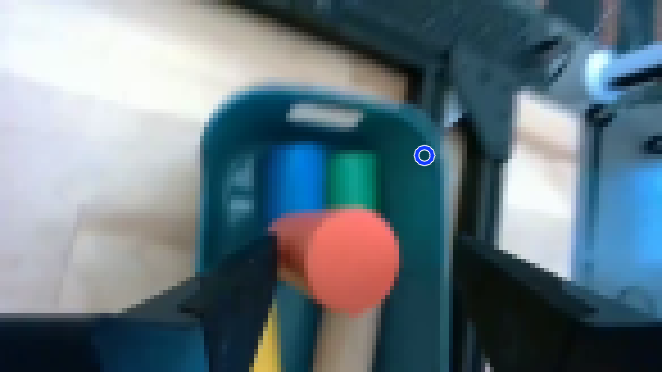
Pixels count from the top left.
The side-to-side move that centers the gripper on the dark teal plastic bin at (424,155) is 0.031 metres right.
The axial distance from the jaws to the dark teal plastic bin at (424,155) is 0.052 metres.
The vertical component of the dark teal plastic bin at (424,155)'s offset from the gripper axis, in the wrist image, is 0.016 metres up.
